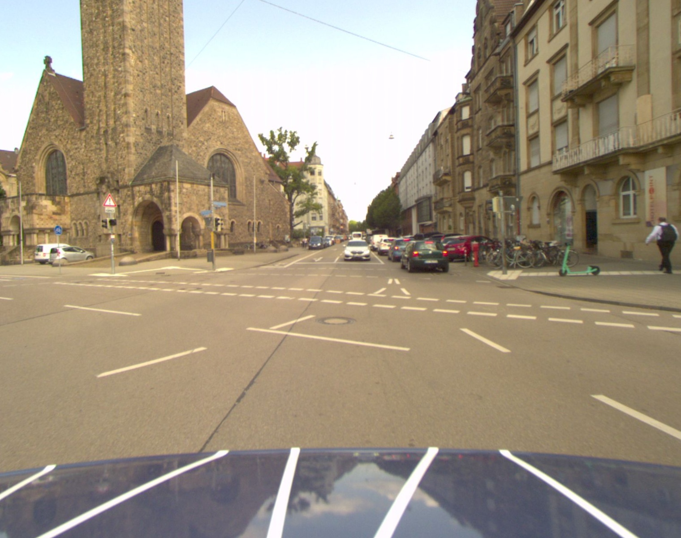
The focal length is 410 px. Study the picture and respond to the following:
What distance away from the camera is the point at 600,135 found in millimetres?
20767

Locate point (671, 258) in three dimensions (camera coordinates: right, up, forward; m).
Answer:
(10.21, 0.39, 14.09)

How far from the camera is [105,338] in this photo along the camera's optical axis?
7.01 m

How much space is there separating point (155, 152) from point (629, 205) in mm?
35853

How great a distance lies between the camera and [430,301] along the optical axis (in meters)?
11.9

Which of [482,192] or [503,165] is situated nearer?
[503,165]

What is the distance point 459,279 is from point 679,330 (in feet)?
30.5

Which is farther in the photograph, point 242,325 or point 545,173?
point 545,173

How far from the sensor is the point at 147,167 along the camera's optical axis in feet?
116

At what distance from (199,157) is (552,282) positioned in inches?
1539

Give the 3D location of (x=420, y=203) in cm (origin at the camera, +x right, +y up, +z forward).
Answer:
(1301, 1145, 7150)

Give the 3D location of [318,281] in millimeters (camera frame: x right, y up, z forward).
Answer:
(-1084, -499, 17415)

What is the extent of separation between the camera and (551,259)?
1938 cm

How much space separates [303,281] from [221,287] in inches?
137

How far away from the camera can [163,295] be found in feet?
41.7

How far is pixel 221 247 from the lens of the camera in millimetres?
38079

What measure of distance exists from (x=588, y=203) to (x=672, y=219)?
616 centimetres

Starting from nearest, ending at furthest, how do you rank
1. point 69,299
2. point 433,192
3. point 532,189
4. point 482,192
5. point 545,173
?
point 69,299 < point 545,173 < point 532,189 < point 482,192 < point 433,192

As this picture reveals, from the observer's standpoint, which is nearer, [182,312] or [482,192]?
[182,312]

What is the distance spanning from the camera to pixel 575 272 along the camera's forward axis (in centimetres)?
1764

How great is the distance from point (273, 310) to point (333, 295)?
334 cm

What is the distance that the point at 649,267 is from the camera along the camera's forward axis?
58.2ft

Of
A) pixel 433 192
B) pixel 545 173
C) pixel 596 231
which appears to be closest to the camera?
pixel 596 231
